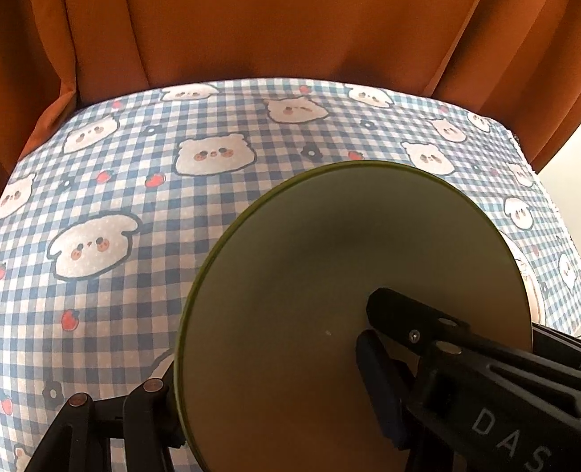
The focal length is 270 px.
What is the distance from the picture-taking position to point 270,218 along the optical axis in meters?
0.085

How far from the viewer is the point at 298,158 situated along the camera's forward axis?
0.344 meters

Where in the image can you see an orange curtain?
(265, 17)

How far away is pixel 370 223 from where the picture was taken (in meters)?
0.102

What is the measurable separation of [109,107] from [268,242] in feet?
1.577

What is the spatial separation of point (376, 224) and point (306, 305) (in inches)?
1.65

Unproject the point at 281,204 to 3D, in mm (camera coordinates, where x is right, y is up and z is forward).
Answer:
(-3, 10, 84)

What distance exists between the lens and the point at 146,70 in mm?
370

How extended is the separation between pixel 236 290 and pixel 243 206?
0.694 ft

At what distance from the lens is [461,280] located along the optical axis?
0.330 feet

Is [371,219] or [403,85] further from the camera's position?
[403,85]

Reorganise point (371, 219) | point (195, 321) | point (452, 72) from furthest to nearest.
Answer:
point (452, 72)
point (371, 219)
point (195, 321)

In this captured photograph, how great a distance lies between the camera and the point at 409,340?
87 millimetres

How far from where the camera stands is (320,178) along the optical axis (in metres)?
0.085

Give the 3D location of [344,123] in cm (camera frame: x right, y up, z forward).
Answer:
(8.6, 18.3, 41.0)

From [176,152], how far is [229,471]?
34.3 cm

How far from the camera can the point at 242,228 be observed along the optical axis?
0.080m

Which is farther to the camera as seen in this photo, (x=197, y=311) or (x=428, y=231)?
(x=428, y=231)
